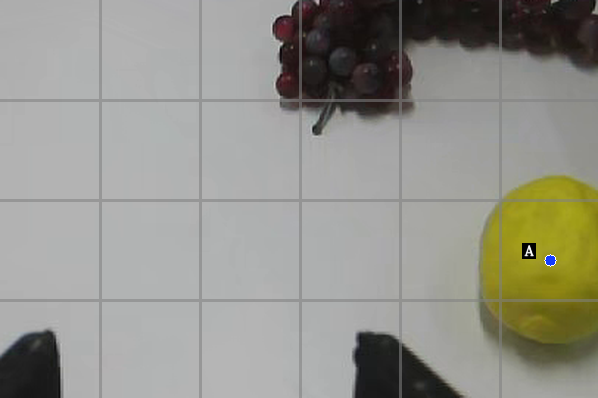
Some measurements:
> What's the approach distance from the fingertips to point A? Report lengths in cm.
18.1 centimeters
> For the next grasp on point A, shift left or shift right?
right
